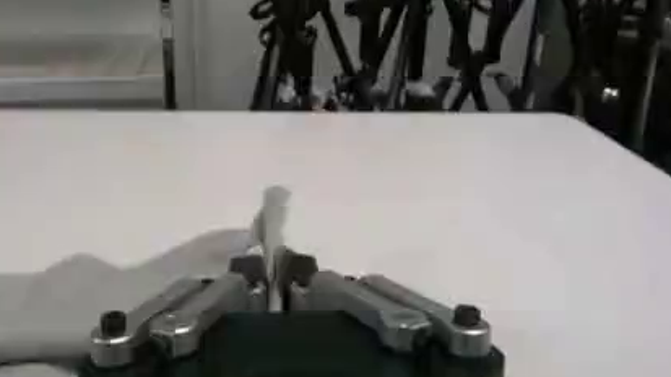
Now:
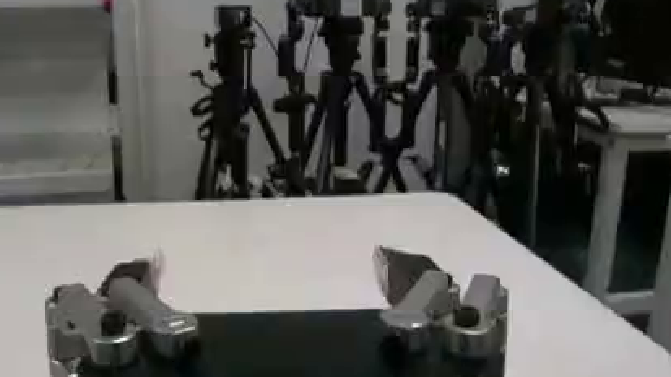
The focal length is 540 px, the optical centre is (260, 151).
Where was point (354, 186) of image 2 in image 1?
[429, 103]
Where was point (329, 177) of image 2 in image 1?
[400, 93]
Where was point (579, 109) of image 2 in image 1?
out of view
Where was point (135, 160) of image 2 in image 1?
[188, 65]
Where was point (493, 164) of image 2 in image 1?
[595, 85]
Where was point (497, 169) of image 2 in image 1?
[604, 91]
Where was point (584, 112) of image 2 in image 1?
out of view
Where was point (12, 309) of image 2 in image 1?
[36, 234]
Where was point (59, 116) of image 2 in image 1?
[108, 16]
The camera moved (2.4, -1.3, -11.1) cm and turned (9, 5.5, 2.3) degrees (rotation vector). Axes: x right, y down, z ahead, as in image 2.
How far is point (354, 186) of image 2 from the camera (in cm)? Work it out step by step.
Same point in image 1: (429, 103)
Lens distortion: small
Without the rotation = (429, 103) rotated by (-9, -5.5, -2.3) degrees = (373, 183)
Shift in x = 373 - 354 = 19 px
Pixels from centre = 373 - 260 = 113 px
Depth = (focal length * move right - pixels from centre * move ahead) / shift = (540 * 2.4 - 113 * (-11.1)) / 19 = (1296 - (-1254.3)) / 19 = 2550.3 / 19 = 134.2 cm
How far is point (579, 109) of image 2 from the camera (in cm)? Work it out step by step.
Same point in image 1: out of view, so can't triangulate
Estimated depth ~ 124.4 cm
